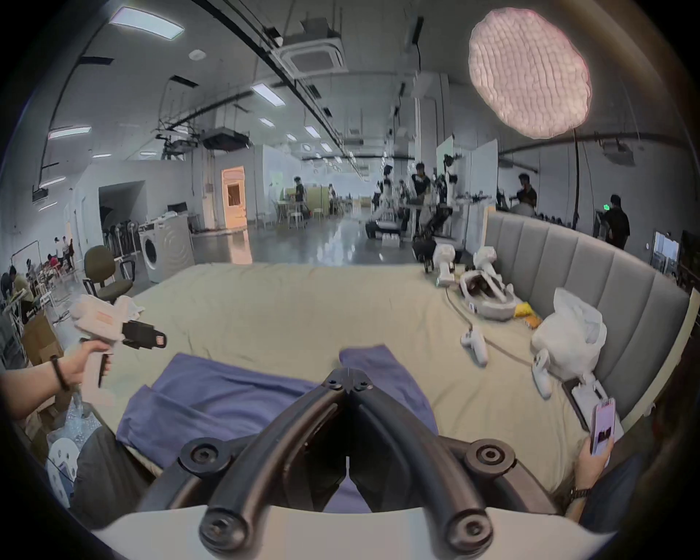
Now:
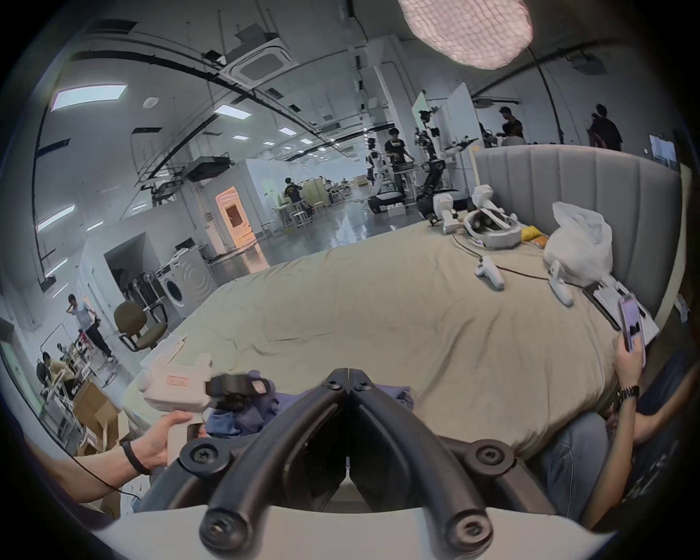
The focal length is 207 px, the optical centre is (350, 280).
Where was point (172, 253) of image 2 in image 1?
[162, 212]
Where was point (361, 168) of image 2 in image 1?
[369, 190]
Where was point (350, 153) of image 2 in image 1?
[363, 172]
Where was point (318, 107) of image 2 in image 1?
[349, 118]
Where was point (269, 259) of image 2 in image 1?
[253, 250]
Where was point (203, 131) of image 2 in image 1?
[234, 103]
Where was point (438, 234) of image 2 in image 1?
[430, 285]
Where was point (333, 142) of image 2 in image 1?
[351, 157]
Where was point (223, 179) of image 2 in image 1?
[236, 156]
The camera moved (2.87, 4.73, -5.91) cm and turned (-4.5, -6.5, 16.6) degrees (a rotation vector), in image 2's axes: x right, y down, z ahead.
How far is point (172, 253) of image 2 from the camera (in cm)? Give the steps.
Same point in image 1: (162, 212)
Lens distortion: too large to triangulate
Estimated depth ≈ 544.4 cm
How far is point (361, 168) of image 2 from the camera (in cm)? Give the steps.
Same point in image 1: (369, 190)
Lens distortion: too large to triangulate
Estimated depth ≈ 678.9 cm
